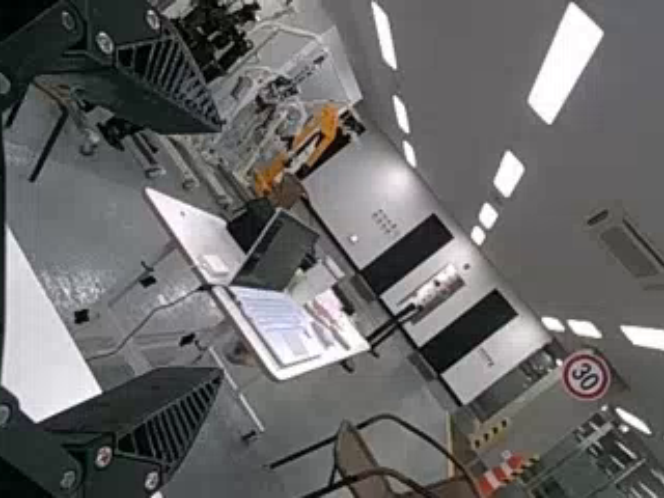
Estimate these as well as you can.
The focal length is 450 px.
Input: What's the camera depth reading for point column 438, row 229? A rough figure will do.
Output: 874 cm
Input: Compute the depth of point column 586, row 333 in camera coordinates. A rough figure will do.
Output: 664 cm
Input: Check: point column 59, row 409 nearer than 30 cm to camera?
Output: no
Input: Report the point-to-point distance between point column 638, row 42 and point column 586, row 333. A rough figure will do.
Output: 559 cm
Input: From the camera's point of view, is point column 638, row 42 or point column 521, row 339 farther away?
Output: point column 521, row 339
Input: Point column 615, row 370 or point column 505, row 330: which one is farther away from the camera?
Output: point column 505, row 330
